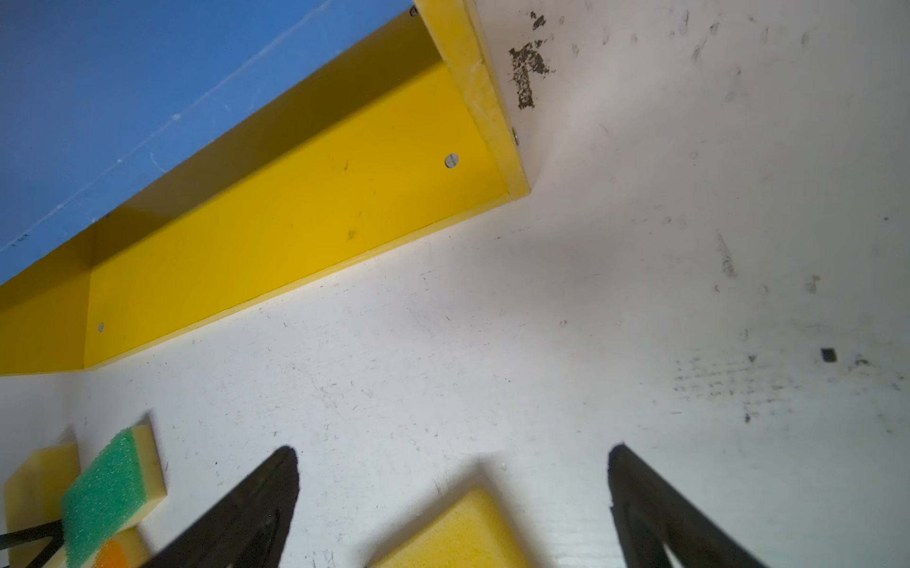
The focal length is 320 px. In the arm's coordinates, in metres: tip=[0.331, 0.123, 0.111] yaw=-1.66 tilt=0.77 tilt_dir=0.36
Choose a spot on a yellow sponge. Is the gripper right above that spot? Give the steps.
Yellow sponge: at (469, 539)
Where the gripper would land: (518, 407)
Offset right in the image ≈ -0.022 m
Offset up in the image ≈ -0.056 m
Image right, in the arm's axes = (cos(yaw), sin(yaw)) = (cos(-1.66), sin(-1.66)) = (-0.089, -0.996)
Image up, in the arm's axes = (-sin(yaw), cos(yaw)) = (0.996, -0.089)
Move = offset right · image right + offset up · image up = -0.022 · (-0.089, -0.996) + (-0.056) · (0.996, -0.089) = (-0.054, 0.027) m
New position = tip + move = (0.331, 0.123) + (-0.054, 0.027) = (0.277, 0.150) m
Length of the move = √((-0.054)² + 0.027²) = 0.060 m
Lined up (within 0.02 m)? 0.060 ≥ 0.02, so no
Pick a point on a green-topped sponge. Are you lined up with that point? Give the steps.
Green-topped sponge: at (112, 495)
Where the gripper would land: (518, 407)
Offset right in the image ≈ -0.360 m
Offset up in the image ≈ -0.085 m
Image right, in the arm's axes = (cos(yaw), sin(yaw)) = (cos(-1.66), sin(-1.66)) = (-0.089, -0.996)
Image up, in the arm's axes = (-sin(yaw), cos(yaw)) = (0.996, -0.089)
Move = offset right · image right + offset up · image up = -0.360 · (-0.089, -0.996) + (-0.085) · (0.996, -0.089) = (-0.053, 0.366) m
New position = tip + move = (0.331, 0.123) + (-0.053, 0.366) = (0.278, 0.489) m
Length of the move = √((-0.053)² + 0.366²) = 0.370 m
Lined up (within 0.02 m)? 0.370 ≥ 0.02, so no
